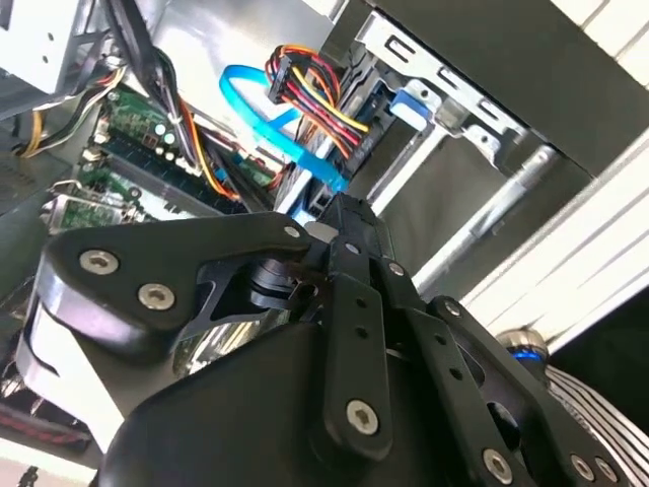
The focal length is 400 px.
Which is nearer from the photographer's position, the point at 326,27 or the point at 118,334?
the point at 118,334

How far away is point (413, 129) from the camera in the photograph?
188 mm

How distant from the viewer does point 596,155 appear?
0.17m

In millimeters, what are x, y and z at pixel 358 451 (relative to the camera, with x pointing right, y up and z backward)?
(5, -32, -60)

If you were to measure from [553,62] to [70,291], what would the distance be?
0.565ft

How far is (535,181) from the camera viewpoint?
17.9 cm

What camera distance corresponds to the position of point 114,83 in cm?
29.9

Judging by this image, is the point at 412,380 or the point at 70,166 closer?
the point at 412,380

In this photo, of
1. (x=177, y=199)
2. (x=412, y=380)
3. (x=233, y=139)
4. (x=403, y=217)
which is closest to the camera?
(x=412, y=380)

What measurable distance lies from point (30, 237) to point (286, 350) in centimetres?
37.0

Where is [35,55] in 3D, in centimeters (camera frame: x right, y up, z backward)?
(-11.9, 7.7, -16.5)

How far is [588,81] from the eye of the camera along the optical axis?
6.05 inches

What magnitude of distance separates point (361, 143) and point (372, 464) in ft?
0.48

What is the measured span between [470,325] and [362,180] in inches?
4.13

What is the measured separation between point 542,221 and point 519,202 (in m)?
0.01

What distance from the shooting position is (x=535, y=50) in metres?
0.15

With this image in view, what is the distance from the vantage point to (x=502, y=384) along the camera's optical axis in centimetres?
10.2

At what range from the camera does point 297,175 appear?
0.728ft

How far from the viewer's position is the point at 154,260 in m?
0.08

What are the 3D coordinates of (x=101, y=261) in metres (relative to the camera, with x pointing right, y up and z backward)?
(-0.041, -0.004, -0.074)

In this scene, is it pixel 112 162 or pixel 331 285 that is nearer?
pixel 331 285

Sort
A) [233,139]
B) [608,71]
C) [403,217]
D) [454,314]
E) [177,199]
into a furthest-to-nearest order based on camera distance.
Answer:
[177,199], [403,217], [233,139], [608,71], [454,314]

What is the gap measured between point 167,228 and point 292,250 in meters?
0.03
